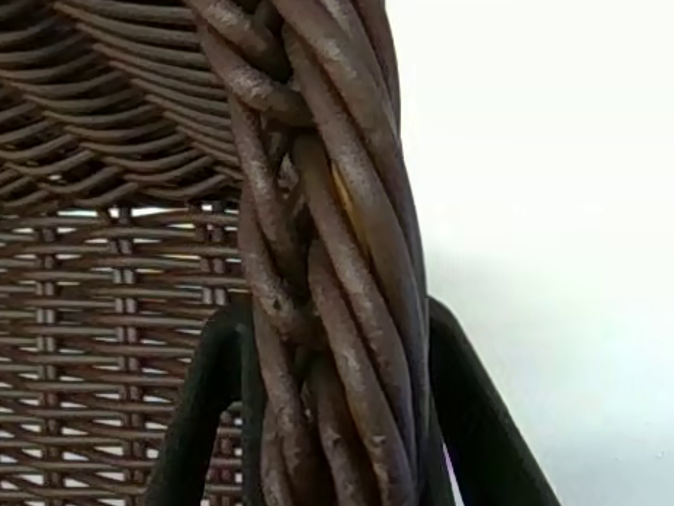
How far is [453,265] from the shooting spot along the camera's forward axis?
35.0 cm

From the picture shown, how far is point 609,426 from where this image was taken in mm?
333

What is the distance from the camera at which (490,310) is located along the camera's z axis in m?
0.35

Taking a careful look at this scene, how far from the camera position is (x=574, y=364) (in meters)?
0.34

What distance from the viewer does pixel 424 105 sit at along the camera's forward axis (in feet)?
1.18

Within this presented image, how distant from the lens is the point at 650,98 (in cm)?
34.3

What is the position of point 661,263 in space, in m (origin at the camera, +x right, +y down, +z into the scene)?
(0.110, 0.005, 0.336)

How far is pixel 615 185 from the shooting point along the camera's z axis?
342 mm

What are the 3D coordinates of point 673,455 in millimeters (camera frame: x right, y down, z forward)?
(114, 70, 328)

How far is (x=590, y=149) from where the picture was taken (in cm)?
34.5

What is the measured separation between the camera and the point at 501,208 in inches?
13.75
